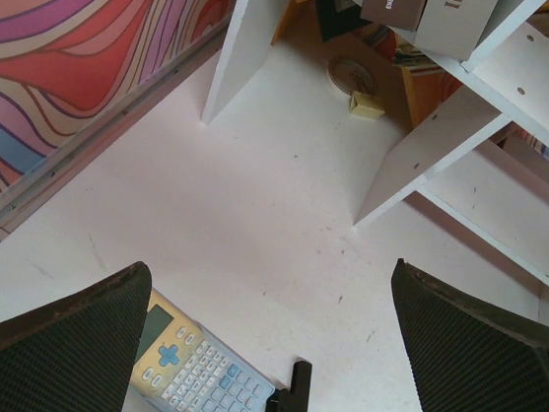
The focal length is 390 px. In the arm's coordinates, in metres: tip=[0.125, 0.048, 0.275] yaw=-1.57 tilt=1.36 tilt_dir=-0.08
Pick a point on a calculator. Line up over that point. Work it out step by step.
Calculator: at (188, 374)
Spot straight below the gripper: (175, 357)
Error right in the picture ~ 0.014 m
Error up in the picture ~ -0.014 m
Picture right, in the arm's axes = (cos(yaw), sin(yaw)) = (cos(-1.57), sin(-1.57)) = (0.001, -1.000)
Picture up, in the arm's axes = (-sin(yaw), cos(yaw)) = (1.000, 0.001)
Move = error right * picture right + error up * picture up = 0.014 * (0.001, -1.000) + (-0.014) * (1.000, 0.001) = (-0.014, -0.014) m
Target = tip + move = (0.125, 0.048) + (-0.014, -0.014) = (0.111, 0.034) m
Length of the move = sqrt((-0.014)**2 + (-0.014)**2) = 0.01980 m
Lined up to begin with (within 0.02 m)? 0.01980 < 0.02, so yes
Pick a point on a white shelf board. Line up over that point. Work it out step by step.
White shelf board: at (488, 191)
Spot straight below the gripper: (175, 357)
Error right in the picture ~ 0.328 m
Error up in the picture ~ 0.190 m
Picture right, in the arm's axes = (cos(yaw), sin(yaw)) = (cos(-1.57), sin(-1.57)) = (0.001, -1.000)
Picture up, in the arm's axes = (-sin(yaw), cos(yaw)) = (1.000, 0.001)
Move = error right * picture right + error up * picture up = 0.328 * (0.001, -1.000) + 0.190 * (1.000, 0.001) = (0.190, -0.328) m
Target = tip + move = (0.125, 0.048) + (0.190, -0.328) = (0.315, -0.280) m
Length of the move = sqrt(0.190**2 + (-0.328)**2) = 0.379 m
Lined up to begin with (within 0.02 m)? 0.379 >= 0.02, so no
